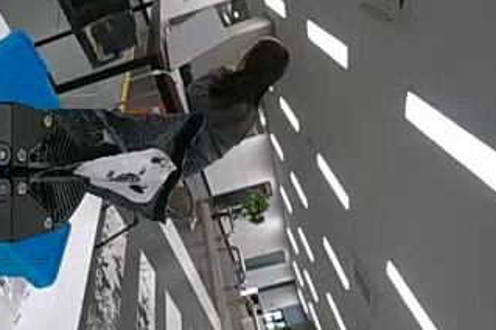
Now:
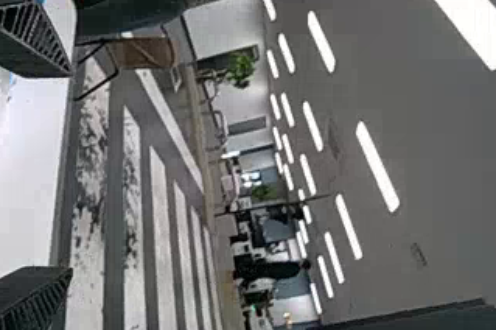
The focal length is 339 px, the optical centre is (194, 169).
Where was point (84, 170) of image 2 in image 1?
[95, 328]
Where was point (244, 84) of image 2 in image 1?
[259, 220]
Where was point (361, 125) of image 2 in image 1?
[389, 264]
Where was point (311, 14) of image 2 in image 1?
[319, 156]
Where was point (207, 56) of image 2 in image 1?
[222, 192]
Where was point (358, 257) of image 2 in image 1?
out of view
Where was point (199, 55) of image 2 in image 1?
[214, 191]
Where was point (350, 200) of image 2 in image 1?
out of view
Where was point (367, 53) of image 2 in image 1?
[382, 192]
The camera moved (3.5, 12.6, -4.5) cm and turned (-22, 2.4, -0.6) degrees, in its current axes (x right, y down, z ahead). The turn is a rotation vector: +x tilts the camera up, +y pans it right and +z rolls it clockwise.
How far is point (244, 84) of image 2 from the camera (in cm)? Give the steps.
In image 1: (259, 220)
Lens distortion: small
Without the rotation = (259, 220) rotated by (22, -2.4, 0.6) degrees = (245, 89)
Shift in y = 89 - 84 = 5 px, too small to triangulate
Depth by eye ≈ 887.3 cm
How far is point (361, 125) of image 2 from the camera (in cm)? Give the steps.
In image 1: (389, 264)
Lens distortion: small
Without the rotation = (389, 264) rotated by (22, -2.4, 0.6) degrees = (364, 133)
Shift in y = 133 - 125 = 8 px, too small to triangulate
Depth by eye ≈ 461.3 cm
